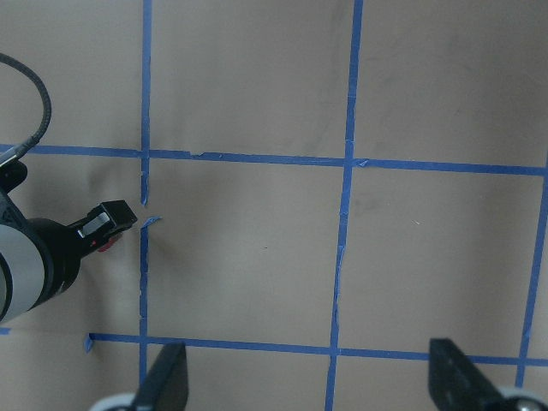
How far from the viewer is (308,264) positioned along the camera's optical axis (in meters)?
0.489

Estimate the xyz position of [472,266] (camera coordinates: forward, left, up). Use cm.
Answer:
(48.3, -23.9, -7.3)

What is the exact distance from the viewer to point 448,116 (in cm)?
45.9

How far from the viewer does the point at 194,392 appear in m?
0.518

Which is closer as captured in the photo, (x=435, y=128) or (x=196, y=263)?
(x=435, y=128)

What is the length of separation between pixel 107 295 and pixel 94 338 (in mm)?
62

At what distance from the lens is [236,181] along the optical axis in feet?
1.567

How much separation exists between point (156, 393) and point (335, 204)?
0.385 meters

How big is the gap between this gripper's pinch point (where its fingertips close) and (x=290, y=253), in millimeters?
327

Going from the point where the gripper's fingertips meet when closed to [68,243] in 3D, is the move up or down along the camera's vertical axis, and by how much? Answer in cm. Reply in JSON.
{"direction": "up", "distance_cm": 2.4}

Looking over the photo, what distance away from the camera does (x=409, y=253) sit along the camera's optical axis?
0.483m

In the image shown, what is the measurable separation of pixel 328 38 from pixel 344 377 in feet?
1.360

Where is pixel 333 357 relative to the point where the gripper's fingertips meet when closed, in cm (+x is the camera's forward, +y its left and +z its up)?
(34.5, -6.2, -13.4)

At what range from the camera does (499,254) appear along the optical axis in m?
0.480

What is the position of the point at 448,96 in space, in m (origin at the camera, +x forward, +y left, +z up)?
(0.456, -0.198, 0.127)

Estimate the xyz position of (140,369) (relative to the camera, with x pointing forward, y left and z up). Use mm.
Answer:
(516, 175, -212)

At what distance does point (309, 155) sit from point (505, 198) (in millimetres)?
238

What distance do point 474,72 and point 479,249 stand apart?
20.8cm

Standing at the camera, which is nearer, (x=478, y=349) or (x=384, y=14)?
(x=384, y=14)

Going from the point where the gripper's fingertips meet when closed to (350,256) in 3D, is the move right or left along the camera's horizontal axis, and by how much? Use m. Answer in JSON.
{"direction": "right", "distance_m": 0.080}

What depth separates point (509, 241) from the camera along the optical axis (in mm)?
477

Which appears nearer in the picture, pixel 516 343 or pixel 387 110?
pixel 387 110

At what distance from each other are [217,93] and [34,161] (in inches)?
9.42

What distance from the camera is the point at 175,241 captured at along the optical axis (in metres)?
0.490

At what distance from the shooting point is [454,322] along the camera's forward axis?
49.3 cm
